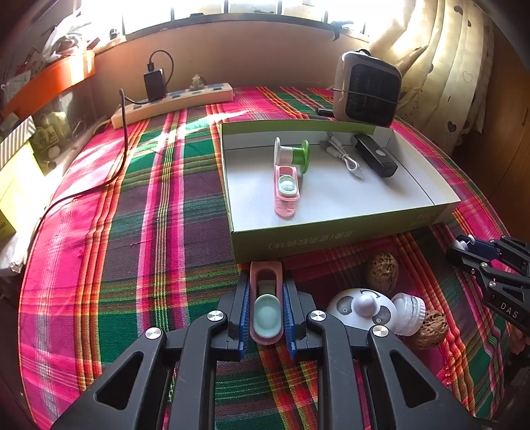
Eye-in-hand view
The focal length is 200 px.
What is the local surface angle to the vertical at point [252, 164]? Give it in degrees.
approx. 88 deg

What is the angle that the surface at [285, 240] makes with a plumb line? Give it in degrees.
approx. 1 deg

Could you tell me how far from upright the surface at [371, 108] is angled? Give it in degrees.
approx. 6 deg

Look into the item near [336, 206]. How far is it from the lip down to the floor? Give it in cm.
approx. 4 centimetres

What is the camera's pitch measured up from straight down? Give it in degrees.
approx. 41 deg

